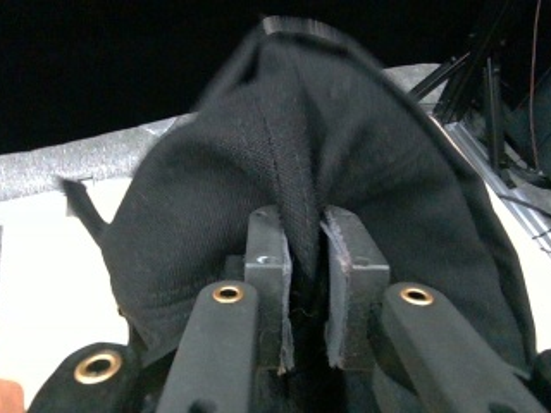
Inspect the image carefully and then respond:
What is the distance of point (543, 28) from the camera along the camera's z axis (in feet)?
3.911

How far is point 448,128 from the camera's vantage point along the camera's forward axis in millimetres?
1523

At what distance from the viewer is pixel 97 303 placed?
1.302 ft

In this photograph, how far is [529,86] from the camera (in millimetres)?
1276

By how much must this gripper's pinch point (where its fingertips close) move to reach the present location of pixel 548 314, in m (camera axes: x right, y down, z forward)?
(0.284, 0.108, 0.292)

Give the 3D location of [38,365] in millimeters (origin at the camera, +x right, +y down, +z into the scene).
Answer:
(-234, 158, 360)

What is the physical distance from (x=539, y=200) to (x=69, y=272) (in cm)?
149.7

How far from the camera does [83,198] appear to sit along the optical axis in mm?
459

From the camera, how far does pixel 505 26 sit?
121.9cm

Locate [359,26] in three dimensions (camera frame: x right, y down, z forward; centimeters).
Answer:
(26.2, -56.7, 118.3)

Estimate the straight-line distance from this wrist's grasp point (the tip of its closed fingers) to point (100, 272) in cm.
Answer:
37.2

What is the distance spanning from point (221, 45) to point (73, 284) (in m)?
0.847

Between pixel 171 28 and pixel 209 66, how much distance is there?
0.156m

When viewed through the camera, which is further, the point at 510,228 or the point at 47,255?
the point at 510,228

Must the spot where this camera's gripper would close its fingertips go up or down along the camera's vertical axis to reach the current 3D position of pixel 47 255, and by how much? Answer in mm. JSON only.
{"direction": "down", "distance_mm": 51}

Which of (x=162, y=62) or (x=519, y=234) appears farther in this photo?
(x=162, y=62)

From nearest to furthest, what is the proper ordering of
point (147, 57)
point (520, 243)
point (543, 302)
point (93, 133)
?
point (543, 302) → point (520, 243) → point (147, 57) → point (93, 133)

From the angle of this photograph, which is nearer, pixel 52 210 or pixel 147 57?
pixel 52 210

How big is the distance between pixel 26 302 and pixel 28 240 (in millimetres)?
81

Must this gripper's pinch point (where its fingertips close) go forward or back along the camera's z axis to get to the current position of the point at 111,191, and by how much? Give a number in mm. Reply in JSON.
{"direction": "forward", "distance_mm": 365}

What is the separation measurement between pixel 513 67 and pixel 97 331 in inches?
58.73

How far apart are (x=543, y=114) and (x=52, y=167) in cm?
169.9

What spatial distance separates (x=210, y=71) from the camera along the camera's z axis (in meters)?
1.112

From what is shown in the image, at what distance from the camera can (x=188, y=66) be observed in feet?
3.533

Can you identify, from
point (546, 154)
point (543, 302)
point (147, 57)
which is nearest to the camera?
point (543, 302)

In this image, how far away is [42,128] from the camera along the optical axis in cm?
110.2

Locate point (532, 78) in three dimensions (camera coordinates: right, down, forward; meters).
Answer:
(0.852, -0.426, 1.261)
